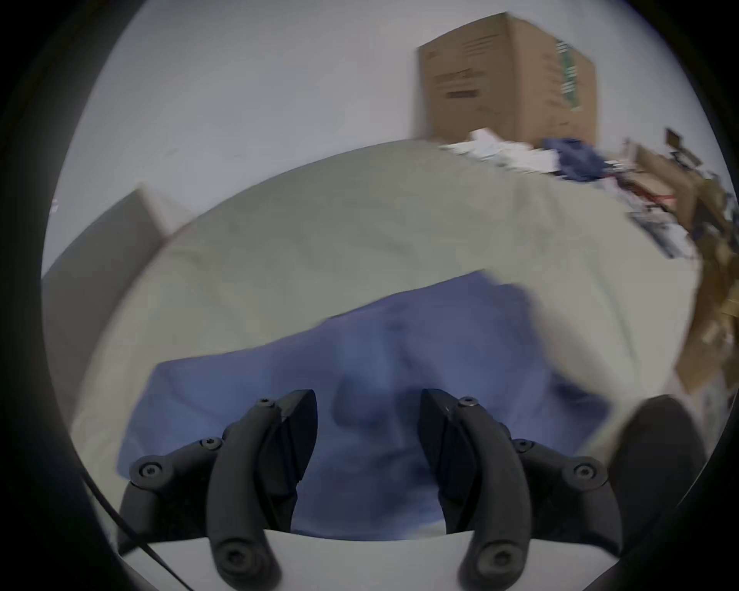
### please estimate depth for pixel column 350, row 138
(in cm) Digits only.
85.1

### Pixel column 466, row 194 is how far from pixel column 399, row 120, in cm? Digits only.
82.9

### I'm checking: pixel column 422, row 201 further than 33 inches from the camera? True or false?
False

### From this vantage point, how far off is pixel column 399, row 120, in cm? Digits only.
82.5

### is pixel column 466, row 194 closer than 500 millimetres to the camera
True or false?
True

